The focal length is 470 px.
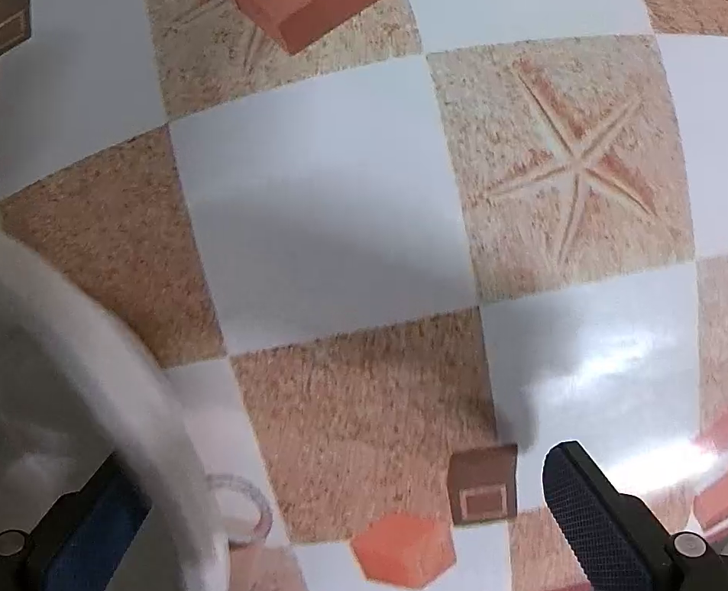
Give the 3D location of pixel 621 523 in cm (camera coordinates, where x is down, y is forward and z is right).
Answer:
(4.3, 7.2, 4.9)

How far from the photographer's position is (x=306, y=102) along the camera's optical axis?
0.382 feet

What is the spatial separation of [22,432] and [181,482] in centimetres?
9.9

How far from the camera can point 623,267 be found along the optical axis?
12.4 cm

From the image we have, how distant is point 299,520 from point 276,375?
56 millimetres

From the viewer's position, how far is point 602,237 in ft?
0.402

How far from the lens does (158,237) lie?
127mm

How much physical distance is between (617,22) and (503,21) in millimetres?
37

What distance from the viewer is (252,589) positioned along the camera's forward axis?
0.525ft

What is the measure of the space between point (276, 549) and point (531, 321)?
0.393 ft

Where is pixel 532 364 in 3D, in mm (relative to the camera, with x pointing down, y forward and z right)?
(20, 133, 50)

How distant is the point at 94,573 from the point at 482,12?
161 millimetres

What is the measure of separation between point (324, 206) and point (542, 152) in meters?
0.061

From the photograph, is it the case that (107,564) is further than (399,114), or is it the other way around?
(399,114)

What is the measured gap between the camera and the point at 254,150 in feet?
0.393

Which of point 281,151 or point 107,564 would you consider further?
point 281,151

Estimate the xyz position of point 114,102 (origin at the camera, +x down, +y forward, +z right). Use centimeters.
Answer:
(-5.7, 11.6, -7.3)

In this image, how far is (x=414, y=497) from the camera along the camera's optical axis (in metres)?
0.145

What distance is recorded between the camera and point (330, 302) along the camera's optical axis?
0.130 metres

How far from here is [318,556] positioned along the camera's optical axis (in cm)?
15.4
